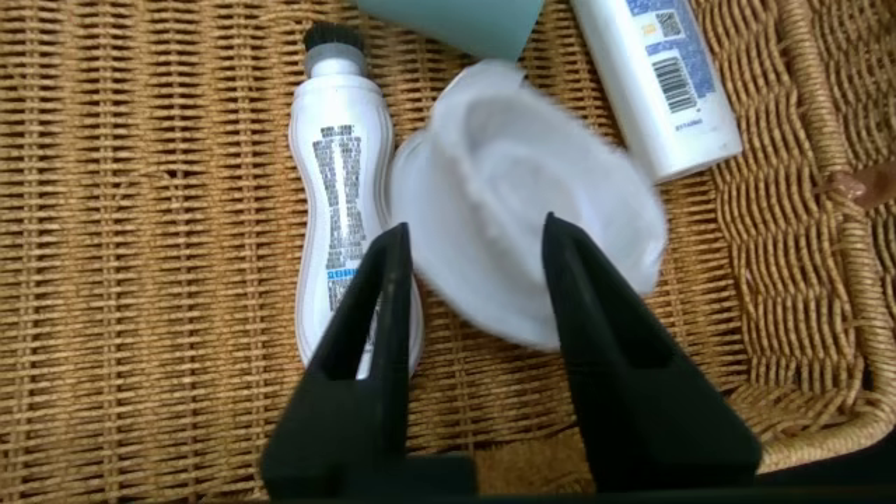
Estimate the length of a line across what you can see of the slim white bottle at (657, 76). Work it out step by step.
Physical span ≈ 5.0 cm
Endpoints: (609, 96), (709, 56)
Span in pixels = √((709 - 609)² + (96 - 56)²) = 108 px
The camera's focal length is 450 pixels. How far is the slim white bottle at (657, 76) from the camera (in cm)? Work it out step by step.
Depth = focal length × physical span / span in pixels = 450 × 5.0 / 108 = 20.8 cm
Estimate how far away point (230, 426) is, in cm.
18.2
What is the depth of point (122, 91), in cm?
19.2
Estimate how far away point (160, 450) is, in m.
0.175
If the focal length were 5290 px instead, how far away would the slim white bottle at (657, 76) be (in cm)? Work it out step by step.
Depth = focal length × physical span / span in pixels = 5290 × 5.0 / 108 = 244.9 cm
